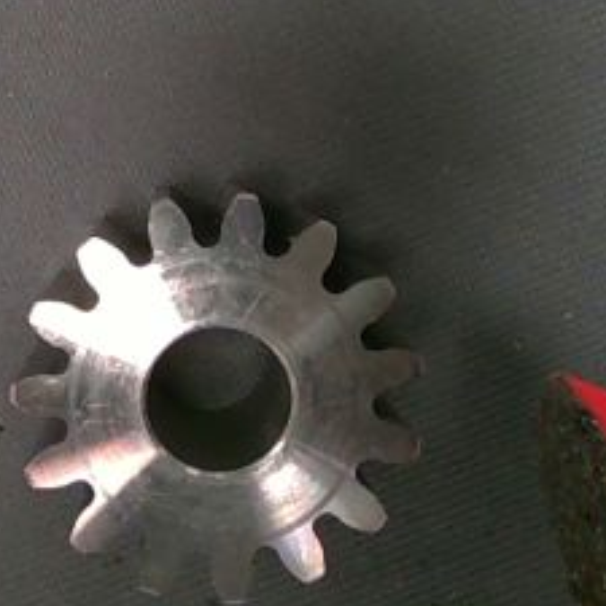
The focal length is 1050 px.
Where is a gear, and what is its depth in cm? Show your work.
Pixel: (189, 505)
Endpoints: (14, 398), (375, 398)
Size in the image = 375 - 14 = 361 px
Actual size ≈ 3.7 cm
Depth = focal length · actual size / size in the image = 1050 · 3.7 / 361 = 10.8 cm
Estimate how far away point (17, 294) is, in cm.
13.1
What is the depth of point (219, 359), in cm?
11.7
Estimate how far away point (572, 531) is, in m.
0.088
